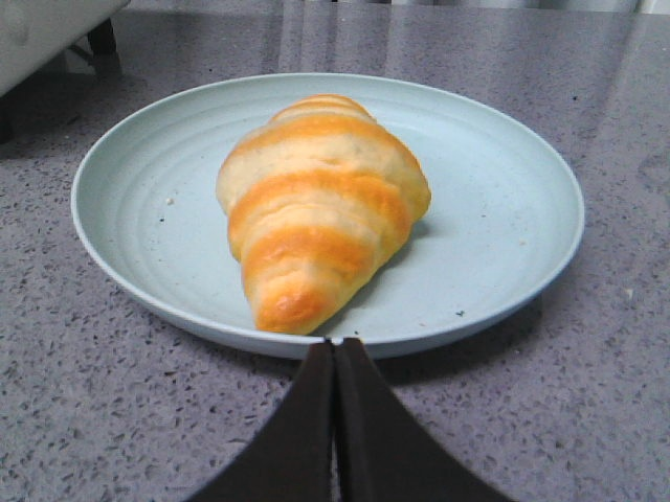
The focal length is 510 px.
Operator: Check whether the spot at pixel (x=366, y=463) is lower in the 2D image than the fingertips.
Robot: Yes.
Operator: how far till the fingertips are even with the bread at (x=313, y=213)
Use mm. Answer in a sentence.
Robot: For the fingertips to be even with the bread at (x=313, y=213), the arm must advance 66mm.
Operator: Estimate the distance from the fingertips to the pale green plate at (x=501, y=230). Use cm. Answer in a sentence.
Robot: The gap from the gripper tips to the pale green plate at (x=501, y=230) is around 13.1cm.
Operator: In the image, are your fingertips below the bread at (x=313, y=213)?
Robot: Yes.
